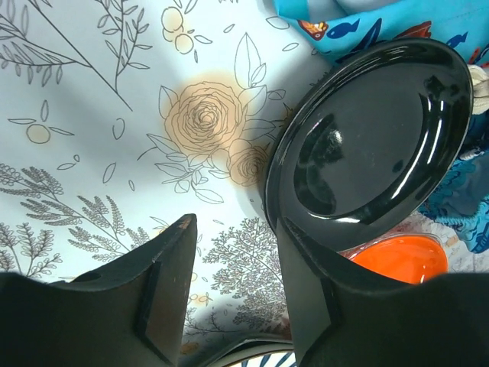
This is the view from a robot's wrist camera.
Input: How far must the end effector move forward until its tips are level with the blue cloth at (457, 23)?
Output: 98 mm.
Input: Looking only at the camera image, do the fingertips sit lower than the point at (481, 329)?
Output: No.
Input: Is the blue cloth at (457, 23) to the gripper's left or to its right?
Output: Right.
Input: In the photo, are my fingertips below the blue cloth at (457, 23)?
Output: Yes.
